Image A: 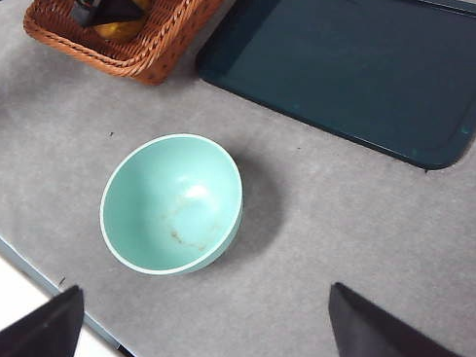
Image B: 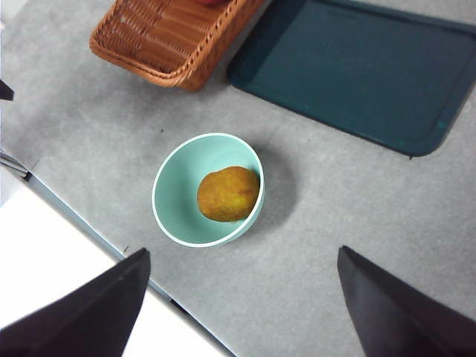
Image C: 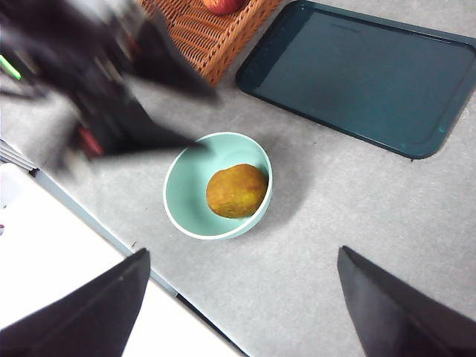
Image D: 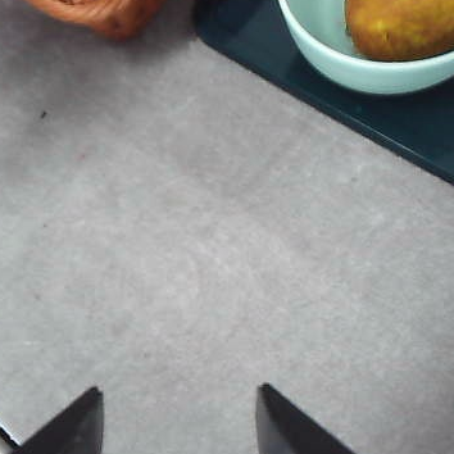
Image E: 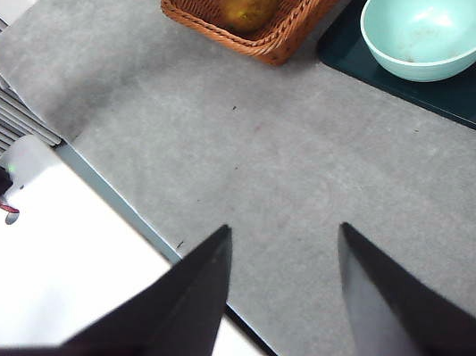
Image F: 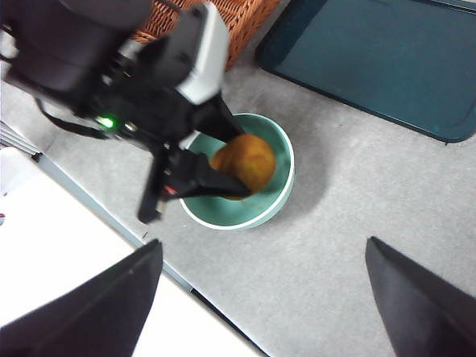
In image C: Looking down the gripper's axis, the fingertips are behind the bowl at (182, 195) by 245 mm.
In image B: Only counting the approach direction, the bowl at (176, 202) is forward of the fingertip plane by 234 mm.
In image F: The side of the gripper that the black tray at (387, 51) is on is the right.
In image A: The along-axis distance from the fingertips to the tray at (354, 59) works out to 319 mm.
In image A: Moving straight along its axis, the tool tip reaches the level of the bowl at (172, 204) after 273 mm.
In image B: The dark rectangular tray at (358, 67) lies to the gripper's right.
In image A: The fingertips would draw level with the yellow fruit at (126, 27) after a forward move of 405 mm.
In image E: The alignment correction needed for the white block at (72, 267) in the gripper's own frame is 215 mm left and 197 mm down.
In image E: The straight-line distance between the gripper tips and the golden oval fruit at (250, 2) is 381 mm.
